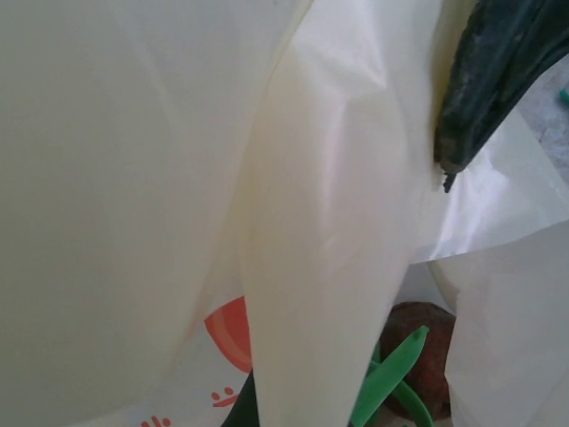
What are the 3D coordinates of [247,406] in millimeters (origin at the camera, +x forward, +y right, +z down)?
(65, -6, 31)

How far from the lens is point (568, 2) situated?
7.4cm

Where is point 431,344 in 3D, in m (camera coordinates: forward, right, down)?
(0.192, 0.069, 0.061)

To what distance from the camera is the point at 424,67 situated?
0.07 metres

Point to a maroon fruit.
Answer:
[424, 356]

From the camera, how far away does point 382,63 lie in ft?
0.22

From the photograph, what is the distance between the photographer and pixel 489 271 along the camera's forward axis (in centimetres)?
18.9

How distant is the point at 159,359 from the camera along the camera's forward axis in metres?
0.14

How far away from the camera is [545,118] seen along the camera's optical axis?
0.42 m

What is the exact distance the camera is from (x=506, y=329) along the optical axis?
0.18 metres

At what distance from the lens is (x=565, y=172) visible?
38.7 centimetres
